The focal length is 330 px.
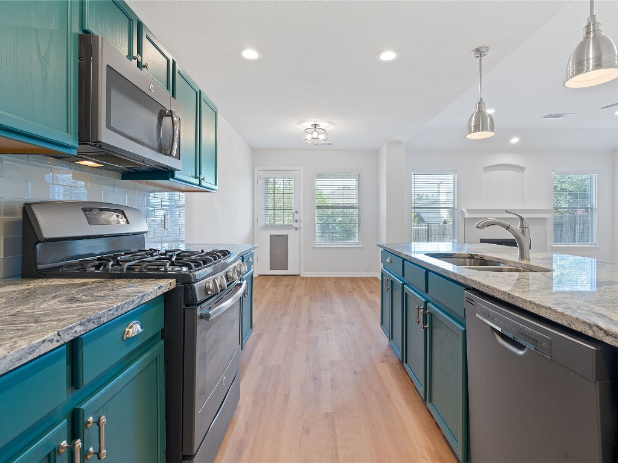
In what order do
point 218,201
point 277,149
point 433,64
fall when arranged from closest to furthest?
1. point 433,64
2. point 218,201
3. point 277,149

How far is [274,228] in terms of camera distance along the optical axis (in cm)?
632

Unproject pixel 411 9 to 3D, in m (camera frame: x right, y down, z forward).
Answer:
(0.62, -1.34, 1.96)

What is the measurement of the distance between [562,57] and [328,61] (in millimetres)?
2194

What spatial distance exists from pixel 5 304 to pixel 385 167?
17.4 ft

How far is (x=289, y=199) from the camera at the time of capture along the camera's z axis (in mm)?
6308

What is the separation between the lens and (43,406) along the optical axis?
26.2 inches

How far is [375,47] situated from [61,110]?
2.07 metres

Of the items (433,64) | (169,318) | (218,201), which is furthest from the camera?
(218,201)

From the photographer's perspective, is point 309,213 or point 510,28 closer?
point 510,28

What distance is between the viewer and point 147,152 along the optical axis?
5.16 ft

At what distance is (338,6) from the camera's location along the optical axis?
76.6 inches

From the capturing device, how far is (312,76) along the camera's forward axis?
9.66ft

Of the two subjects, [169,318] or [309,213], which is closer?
[169,318]

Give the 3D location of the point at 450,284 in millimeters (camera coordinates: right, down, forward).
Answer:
(614, 232, 1396)

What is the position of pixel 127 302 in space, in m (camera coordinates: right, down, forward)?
(-0.50, 0.20, 0.92)

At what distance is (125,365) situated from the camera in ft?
3.22

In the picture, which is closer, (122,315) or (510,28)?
(122,315)

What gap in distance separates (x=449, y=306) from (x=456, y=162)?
5.58 m

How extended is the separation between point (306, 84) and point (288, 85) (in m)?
0.17

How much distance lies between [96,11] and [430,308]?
196 cm

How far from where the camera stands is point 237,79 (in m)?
3.01

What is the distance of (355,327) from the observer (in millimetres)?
3283
